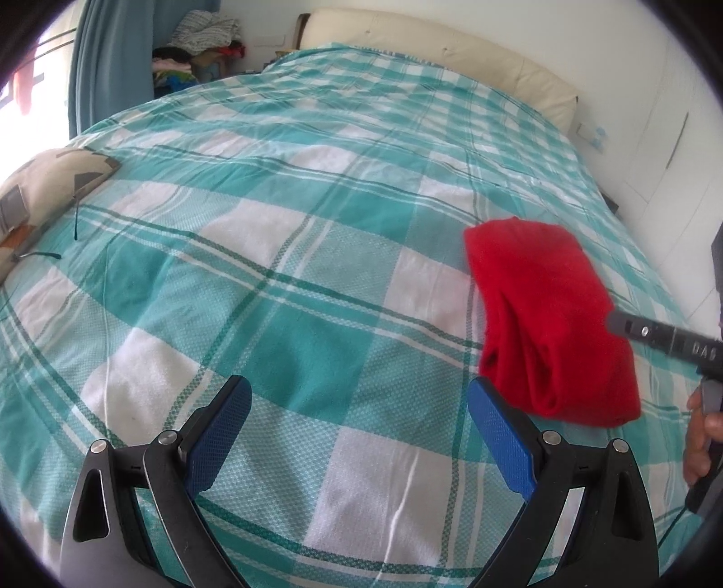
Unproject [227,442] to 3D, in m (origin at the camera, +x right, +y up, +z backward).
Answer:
(-0.047, -0.051, -0.083)

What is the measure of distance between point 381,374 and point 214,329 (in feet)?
0.376

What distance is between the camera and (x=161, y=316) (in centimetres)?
16.5

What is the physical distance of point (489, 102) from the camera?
0.963 meters

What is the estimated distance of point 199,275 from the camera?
0.192 meters

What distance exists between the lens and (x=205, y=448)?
0.068 metres

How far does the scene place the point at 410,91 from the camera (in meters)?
0.939

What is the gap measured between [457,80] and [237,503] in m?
1.505

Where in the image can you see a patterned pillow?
[39, 190]

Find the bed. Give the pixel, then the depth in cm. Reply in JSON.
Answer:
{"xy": [280, 280], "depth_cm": 20.9}

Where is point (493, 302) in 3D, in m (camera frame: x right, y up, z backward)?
(0.118, -0.001, -0.225)

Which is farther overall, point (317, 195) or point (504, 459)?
point (317, 195)

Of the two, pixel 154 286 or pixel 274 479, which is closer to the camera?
pixel 274 479

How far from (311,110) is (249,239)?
1.664 ft

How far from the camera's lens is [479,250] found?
25.5cm

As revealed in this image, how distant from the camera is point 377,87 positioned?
3.014ft

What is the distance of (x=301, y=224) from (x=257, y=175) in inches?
4.31

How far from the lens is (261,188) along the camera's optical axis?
0.900 feet

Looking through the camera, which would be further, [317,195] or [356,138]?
[356,138]
